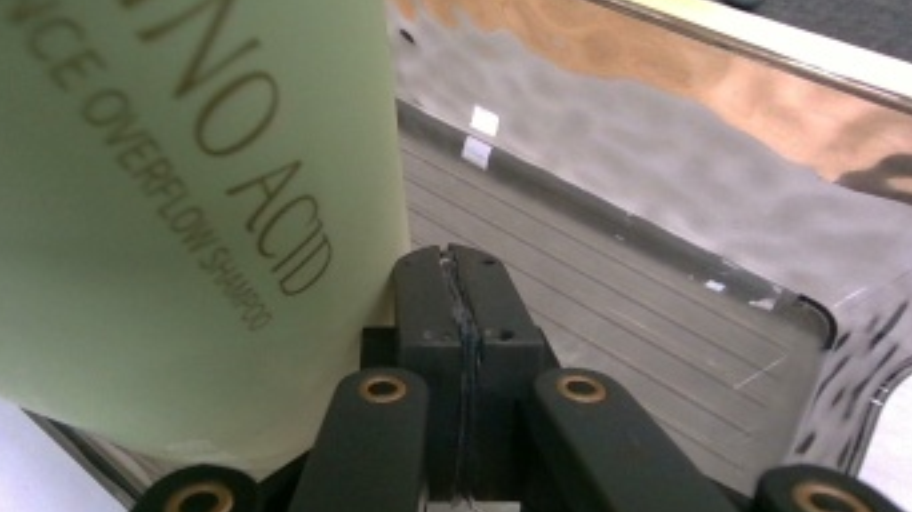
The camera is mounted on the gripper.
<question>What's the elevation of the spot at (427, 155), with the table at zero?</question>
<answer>0 mm</answer>
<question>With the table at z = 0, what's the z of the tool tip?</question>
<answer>72 mm</answer>
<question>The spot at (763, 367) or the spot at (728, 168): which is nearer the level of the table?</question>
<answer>the spot at (763, 367)</answer>
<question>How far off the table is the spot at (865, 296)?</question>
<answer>16 mm</answer>
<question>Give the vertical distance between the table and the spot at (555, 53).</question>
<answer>52 mm</answer>
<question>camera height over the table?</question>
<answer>175 mm</answer>
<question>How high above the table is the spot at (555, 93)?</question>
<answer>37 mm</answer>
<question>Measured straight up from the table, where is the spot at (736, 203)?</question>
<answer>26 mm</answer>
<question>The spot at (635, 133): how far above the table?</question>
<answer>34 mm</answer>
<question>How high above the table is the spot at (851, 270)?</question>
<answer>21 mm</answer>
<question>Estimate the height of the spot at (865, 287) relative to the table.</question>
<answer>18 mm</answer>
